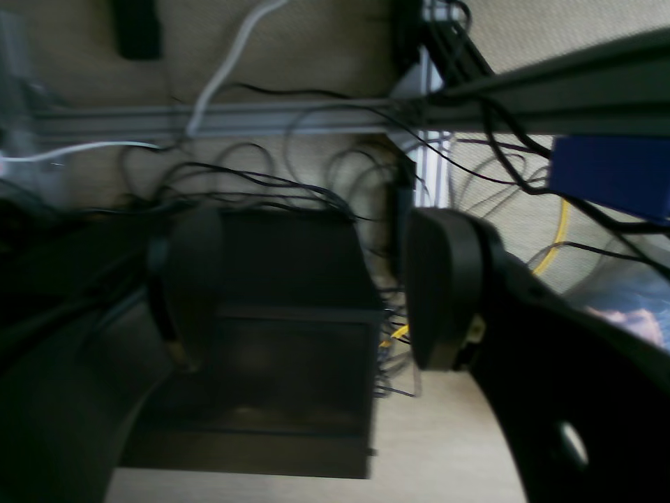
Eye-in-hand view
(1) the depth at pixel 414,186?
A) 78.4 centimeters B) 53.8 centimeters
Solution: A
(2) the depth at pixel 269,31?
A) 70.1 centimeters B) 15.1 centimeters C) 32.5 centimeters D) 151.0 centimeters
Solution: A
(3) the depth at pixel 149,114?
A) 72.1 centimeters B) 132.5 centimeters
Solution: A
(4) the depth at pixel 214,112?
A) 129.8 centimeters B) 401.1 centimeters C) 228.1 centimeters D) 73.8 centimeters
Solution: D
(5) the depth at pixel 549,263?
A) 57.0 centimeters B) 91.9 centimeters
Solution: B
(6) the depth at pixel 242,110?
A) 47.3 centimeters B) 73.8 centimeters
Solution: B
